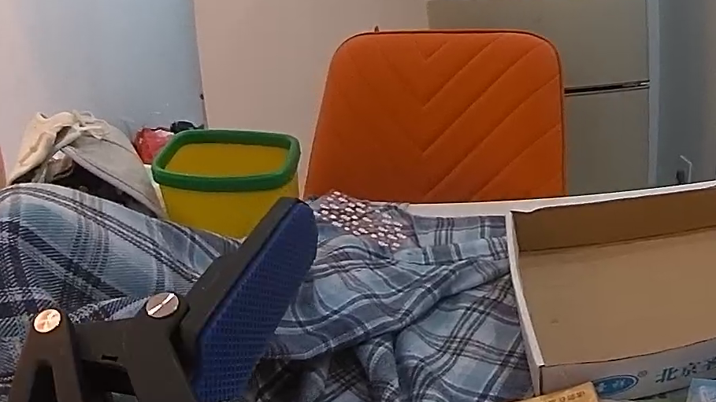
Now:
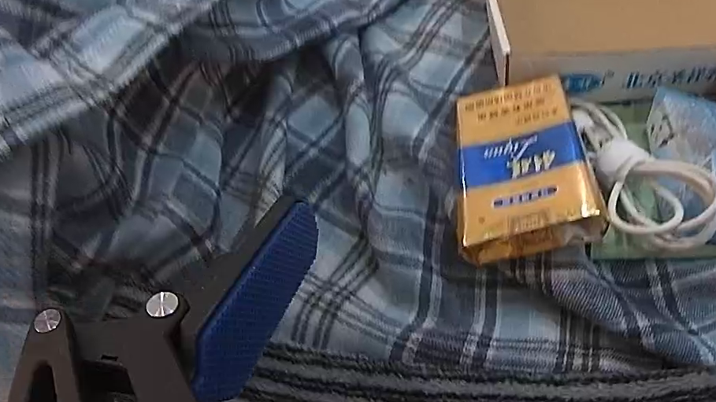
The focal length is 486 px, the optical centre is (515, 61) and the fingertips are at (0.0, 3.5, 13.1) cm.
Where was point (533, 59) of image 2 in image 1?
[566, 369]
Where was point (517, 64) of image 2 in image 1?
[550, 374]
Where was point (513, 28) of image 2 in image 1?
[545, 340]
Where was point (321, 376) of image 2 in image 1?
out of view
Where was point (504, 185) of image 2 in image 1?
out of view
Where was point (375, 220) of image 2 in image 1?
out of view
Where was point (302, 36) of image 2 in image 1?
[336, 339]
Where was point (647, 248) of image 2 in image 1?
out of view
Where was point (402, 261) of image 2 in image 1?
out of view
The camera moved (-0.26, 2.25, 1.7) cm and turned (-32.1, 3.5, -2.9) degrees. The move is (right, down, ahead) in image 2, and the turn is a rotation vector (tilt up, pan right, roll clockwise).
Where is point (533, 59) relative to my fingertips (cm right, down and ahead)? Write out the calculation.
Same point in image 1: (566, 369)
Lens distortion: too large to triangulate
Depth ≈ 23.9 cm
Right of the camera = (x − centre x) × depth / focal length = (533 − 515) × 23.9 / 486 = 0.9 cm
Down from the camera = (y − centre y) × depth / focal length = (59 − 61) × 23.9 / 486 = -0.1 cm
Offset = (right, down, depth) − fingertips = (0.9, -0.1, 23.9) − (0.0, 3.5, 13.1) = (0.9, -3.6, 10.8) cm
Would closing now pinch that exact spot? no
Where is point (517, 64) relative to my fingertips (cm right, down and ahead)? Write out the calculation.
Same point in image 1: (550, 374)
Lens distortion: too large to triangulate
Depth ≈ 24.0 cm
Right of the camera = (x − centre x) × depth / focal length = (517 − 515) × 24.0 / 486 = 0.1 cm
Down from the camera = (y − centre y) × depth / focal length = (64 − 61) × 24.0 / 486 = 0.1 cm
Offset = (right, down, depth) − fingertips = (0.1, 0.1, 24.0) − (0.0, 3.5, 13.1) = (0.1, -3.4, 10.9) cm
Would closing now pinch that exact spot? no
